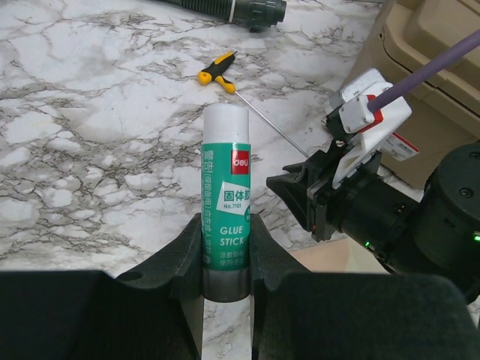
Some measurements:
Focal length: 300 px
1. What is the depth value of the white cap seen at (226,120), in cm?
About 10.8 cm.
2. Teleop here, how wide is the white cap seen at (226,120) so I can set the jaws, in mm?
About 17 mm.
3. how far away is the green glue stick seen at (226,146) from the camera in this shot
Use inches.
About 4.2 in.
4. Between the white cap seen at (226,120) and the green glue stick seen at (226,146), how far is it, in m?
About 0.010 m.
